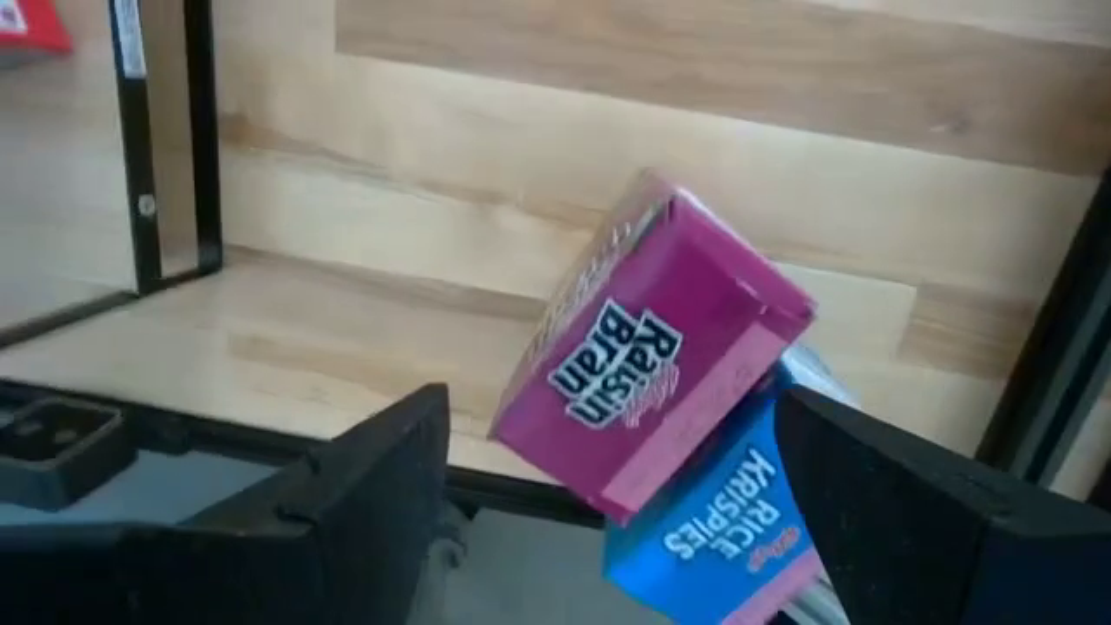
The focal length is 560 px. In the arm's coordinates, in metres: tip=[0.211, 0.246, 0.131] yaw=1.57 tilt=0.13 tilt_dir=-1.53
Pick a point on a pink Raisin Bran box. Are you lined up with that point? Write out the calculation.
Pink Raisin Bran box: at (591, 391)
Going straight down, the gripper lands at: (624, 363)
Gap right in the image ≈ -0.008 m
Gap up in the image ≈ -0.007 m
Image right, in the arm's axes = (cos(yaw), sin(yaw)) = (cos(1.57), sin(1.57)) = (0.001, 1.000)
Image up, in the arm's axes = (-sin(yaw), cos(yaw)) = (-1.000, 0.001)
Move = gap right × image right + gap up × image up = -0.008 × (0.001, 1.000) + (-0.007) × (-1.000, 0.001) = (0.007, -0.008) m
Target = tip + move = (0.211, 0.246) + (0.007, -0.008) = (0.218, 0.238) m
Length of the move = √(0.007² + (-0.008)²) = 0.011 m
Lined up (within 0.02 m)? 0.011 < 0.02, so yes
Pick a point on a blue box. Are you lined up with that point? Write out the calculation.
Blue box: at (712, 519)
Going straight down, the gripper lands at: (624, 363)
Gap right in the image ≈ 0.023 m
Gap up in the image ≈ -0.038 m
Image right, in the arm's axes = (cos(yaw), sin(yaw)) = (cos(1.57), sin(1.57)) = (0.001, 1.000)
Image up, in the arm's axes = (-sin(yaw), cos(yaw)) = (-1.000, 0.001)
Move = gap right × image right + gap up × image up = 0.023 × (0.001, 1.000) + (-0.038) × (-1.000, 0.001) = (0.038, 0.023) m
Target = tip + move = (0.211, 0.246) + (0.038, 0.023) = (0.249, 0.269) m
Length of the move = √(0.038² + 0.023²) = 0.044 m
Lined up (within 0.02 m)? 0.044 ≥ 0.02, so no
